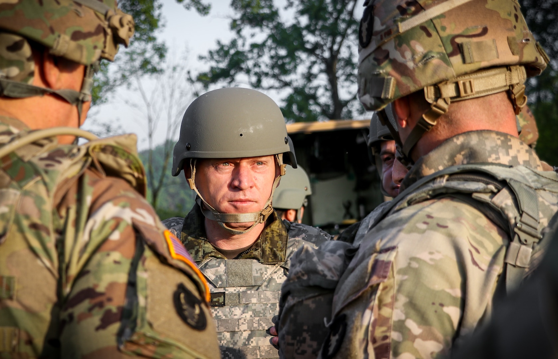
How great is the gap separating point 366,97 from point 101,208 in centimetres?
140

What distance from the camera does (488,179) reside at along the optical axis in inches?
77.0

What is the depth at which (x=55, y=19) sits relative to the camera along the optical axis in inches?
68.4

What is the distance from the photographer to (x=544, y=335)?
631mm

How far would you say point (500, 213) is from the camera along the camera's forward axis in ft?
6.20

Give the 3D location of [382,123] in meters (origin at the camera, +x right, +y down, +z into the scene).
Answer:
(0.52, -0.28, 2.65)

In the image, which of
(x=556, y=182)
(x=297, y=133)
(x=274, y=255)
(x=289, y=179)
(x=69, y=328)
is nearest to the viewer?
(x=69, y=328)

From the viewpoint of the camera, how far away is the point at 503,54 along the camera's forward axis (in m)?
2.27

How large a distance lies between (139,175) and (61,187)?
11.1 inches

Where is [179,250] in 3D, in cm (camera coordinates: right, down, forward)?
(-32, 23, 174)

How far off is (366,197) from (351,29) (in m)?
14.2

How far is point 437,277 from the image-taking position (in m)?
1.83

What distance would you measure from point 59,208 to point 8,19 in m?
0.62

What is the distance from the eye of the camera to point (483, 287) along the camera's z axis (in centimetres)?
181

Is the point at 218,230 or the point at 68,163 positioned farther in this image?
the point at 218,230

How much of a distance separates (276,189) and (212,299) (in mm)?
2491

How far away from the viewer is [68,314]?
1459 millimetres

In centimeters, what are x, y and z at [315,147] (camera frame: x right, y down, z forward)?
(70, -62, 1030)

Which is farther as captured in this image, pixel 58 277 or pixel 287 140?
pixel 287 140

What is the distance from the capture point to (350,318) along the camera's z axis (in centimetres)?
190

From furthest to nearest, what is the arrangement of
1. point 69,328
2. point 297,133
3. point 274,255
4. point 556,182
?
point 297,133, point 274,255, point 556,182, point 69,328

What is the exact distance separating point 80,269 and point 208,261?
2.24 m

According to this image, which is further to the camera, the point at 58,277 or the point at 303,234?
the point at 303,234
